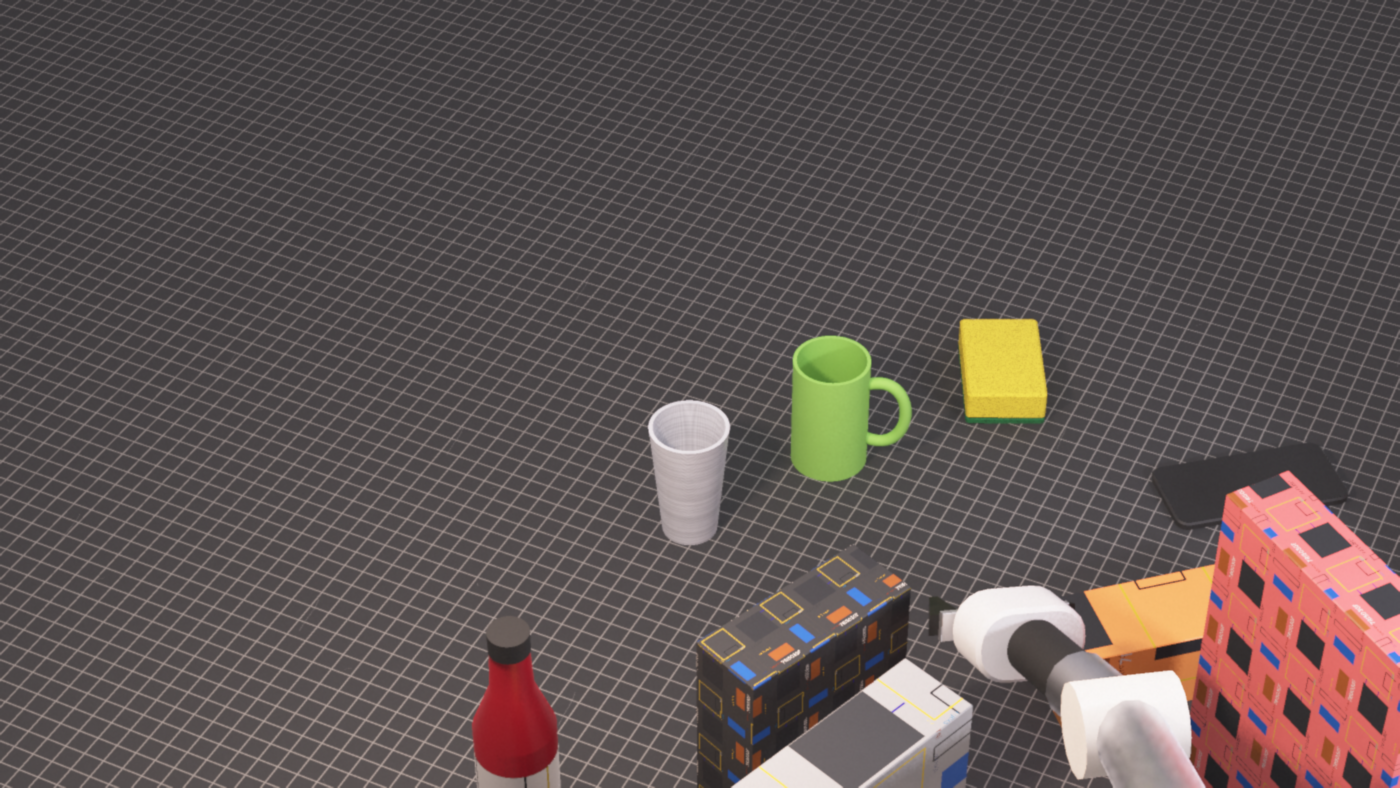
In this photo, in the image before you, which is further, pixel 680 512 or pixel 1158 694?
pixel 680 512

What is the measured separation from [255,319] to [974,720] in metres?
0.798

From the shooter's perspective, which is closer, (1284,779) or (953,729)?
(953,729)

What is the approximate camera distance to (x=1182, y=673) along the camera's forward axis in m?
2.078

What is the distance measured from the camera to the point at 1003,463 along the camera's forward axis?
2.316 m

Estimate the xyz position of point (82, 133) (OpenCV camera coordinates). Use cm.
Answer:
(-62.0, -26.2, 269.9)

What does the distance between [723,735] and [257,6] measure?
4.190 ft

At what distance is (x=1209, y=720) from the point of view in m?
1.983

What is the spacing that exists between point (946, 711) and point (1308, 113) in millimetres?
1226

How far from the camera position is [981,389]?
2.339m

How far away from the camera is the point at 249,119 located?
106.97 inches

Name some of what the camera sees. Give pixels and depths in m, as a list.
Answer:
- box (795, 662): 1.856 m
- bottle (514, 716): 1.866 m

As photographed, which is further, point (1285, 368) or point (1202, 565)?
point (1285, 368)

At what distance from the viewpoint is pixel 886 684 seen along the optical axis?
1709 mm

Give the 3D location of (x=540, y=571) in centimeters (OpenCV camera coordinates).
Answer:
(-13.1, 14.6, 221.6)

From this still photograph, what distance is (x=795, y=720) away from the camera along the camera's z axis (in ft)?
6.218

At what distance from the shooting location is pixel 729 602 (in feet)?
7.176

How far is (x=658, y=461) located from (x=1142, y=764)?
26.42 inches
